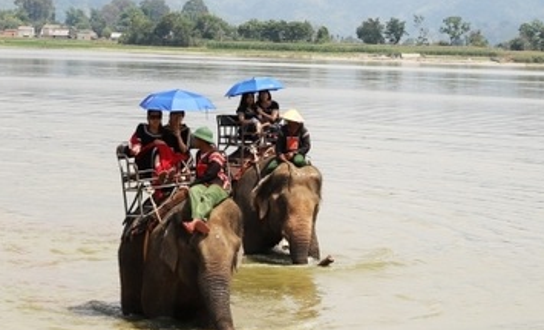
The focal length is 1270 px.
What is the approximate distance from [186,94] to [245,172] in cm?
506

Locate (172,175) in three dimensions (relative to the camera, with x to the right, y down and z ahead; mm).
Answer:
(-1215, 132, 15527)

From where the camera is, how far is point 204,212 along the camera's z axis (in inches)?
564

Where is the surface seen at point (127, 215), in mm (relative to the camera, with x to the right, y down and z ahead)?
(-1814, 638, 16007)

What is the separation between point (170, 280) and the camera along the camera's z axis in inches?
596

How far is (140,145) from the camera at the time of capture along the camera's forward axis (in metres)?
15.9

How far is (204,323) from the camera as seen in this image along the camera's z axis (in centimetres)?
1536

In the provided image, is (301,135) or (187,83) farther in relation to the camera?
(187,83)

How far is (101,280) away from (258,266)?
103 inches

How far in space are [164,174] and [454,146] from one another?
2647 cm

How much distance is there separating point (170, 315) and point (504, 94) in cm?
6480

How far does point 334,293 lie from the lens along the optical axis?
721 inches

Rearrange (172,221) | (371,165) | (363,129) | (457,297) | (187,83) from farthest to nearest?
1. (187,83)
2. (363,129)
3. (371,165)
4. (457,297)
5. (172,221)

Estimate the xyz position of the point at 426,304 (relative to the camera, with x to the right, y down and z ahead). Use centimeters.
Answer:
(213, 192, 1780)

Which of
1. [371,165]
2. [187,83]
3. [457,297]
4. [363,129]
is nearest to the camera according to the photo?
[457,297]

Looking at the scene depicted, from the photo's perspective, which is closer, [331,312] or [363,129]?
[331,312]

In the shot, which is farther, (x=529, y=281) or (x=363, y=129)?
(x=363, y=129)

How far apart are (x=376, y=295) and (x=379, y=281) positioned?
3.40 feet

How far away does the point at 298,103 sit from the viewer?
59.7m

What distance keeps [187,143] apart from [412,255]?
6818 mm

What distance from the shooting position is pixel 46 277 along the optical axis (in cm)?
1863

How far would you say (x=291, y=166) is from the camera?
19458 millimetres

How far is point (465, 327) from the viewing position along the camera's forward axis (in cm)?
1643
